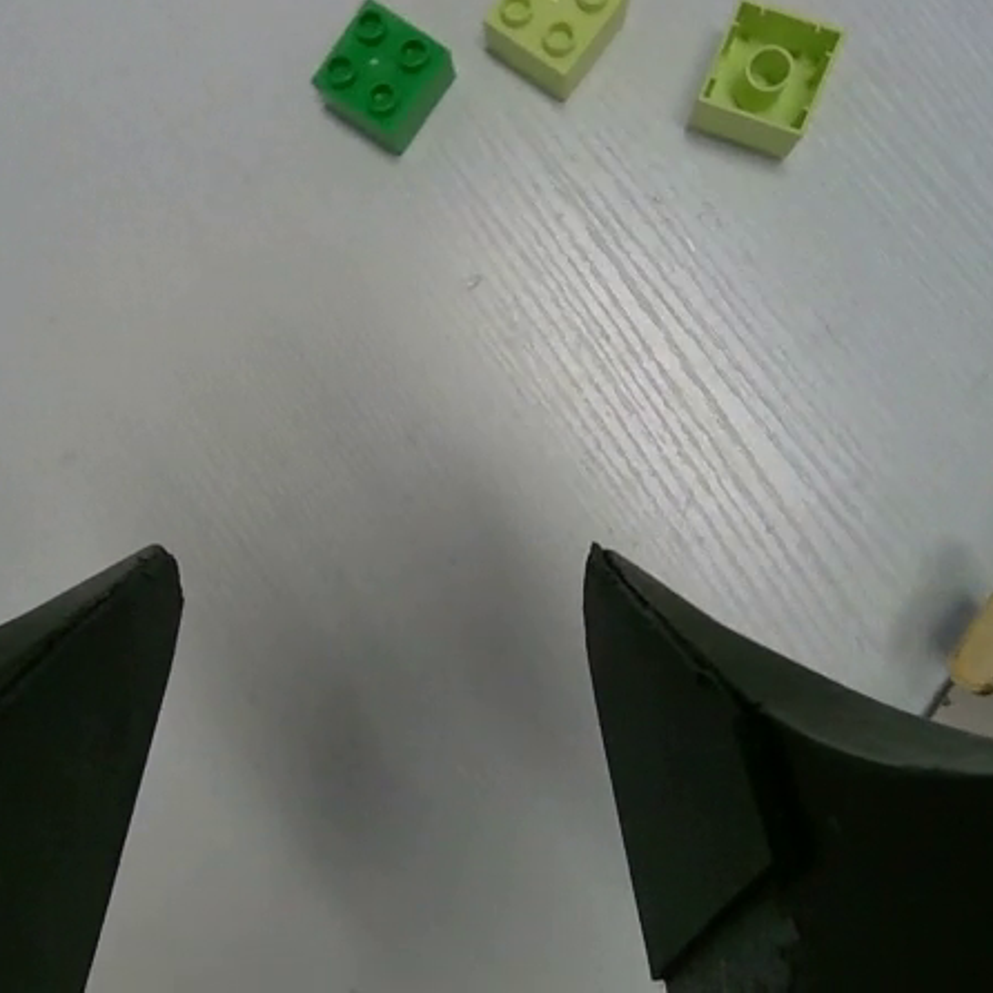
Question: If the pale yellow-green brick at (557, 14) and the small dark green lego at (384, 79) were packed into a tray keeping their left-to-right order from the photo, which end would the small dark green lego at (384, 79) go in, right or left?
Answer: left

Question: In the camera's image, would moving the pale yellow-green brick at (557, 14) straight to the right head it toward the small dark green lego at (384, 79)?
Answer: no

